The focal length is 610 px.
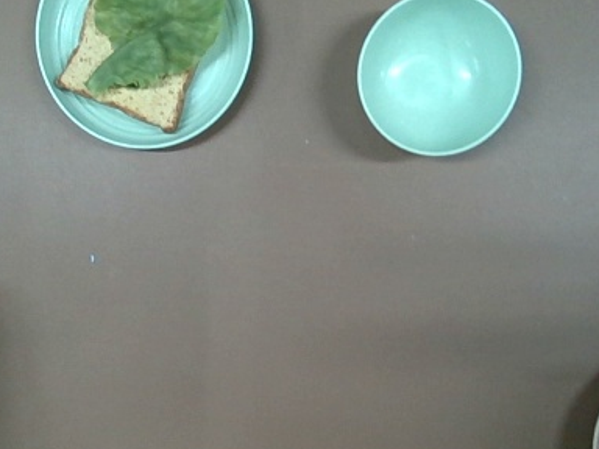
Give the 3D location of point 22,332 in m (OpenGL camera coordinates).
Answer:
(-0.279, -0.109, -0.579)

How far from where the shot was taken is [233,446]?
0.590m

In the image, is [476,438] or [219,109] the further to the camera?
[476,438]

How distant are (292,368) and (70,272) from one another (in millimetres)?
239

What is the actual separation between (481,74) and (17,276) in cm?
47.4

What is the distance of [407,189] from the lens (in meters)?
0.583

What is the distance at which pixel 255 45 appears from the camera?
0.572 metres

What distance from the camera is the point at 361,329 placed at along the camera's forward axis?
1.929 ft

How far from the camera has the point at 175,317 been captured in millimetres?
582

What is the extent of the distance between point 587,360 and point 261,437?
32.4 cm

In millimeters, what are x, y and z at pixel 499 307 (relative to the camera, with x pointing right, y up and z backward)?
(190, -81, -590)

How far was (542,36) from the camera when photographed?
0.578 m

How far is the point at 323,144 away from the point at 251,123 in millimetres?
70

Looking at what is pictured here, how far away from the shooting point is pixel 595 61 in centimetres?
58.0

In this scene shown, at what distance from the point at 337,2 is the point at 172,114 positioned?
0.181 meters

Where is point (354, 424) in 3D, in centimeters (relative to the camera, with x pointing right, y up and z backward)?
(5.5, -19.9, -59.3)

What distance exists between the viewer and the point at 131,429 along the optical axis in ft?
1.925

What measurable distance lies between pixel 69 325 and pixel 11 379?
86 mm

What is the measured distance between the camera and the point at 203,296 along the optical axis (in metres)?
0.582
